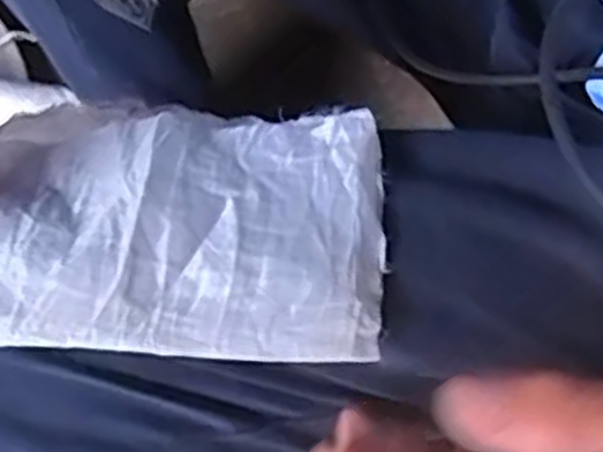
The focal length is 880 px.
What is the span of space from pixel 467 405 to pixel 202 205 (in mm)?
103

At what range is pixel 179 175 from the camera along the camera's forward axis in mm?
284

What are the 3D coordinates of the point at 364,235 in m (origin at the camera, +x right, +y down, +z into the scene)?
(0.021, 0.003, 0.287)

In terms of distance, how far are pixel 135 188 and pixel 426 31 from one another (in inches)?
8.80

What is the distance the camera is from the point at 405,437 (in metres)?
0.307

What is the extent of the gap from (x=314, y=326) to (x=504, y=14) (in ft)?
0.667

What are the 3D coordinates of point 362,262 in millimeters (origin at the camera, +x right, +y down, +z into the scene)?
(20, 12, 284)

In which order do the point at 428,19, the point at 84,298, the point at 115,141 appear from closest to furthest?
the point at 84,298, the point at 115,141, the point at 428,19

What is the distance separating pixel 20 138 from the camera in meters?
0.299

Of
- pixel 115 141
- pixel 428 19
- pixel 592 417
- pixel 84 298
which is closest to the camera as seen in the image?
pixel 592 417

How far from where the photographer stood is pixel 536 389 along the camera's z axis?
24.0cm

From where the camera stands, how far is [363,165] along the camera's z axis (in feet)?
0.973

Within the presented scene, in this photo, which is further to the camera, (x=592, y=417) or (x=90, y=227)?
(x=90, y=227)

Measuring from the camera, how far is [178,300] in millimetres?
264

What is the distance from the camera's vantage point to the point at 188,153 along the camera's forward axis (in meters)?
0.289

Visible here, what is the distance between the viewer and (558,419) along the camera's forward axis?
23.3 cm

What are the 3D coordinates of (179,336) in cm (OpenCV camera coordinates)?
(-3.6, 3.2, 26.1)

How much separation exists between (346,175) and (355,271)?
0.035 metres

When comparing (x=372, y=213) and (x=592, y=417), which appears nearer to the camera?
(x=592, y=417)

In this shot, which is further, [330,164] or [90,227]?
[330,164]

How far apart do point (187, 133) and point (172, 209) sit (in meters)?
0.031

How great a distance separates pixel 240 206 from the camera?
0.281 m

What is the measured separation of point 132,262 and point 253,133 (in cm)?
6.6
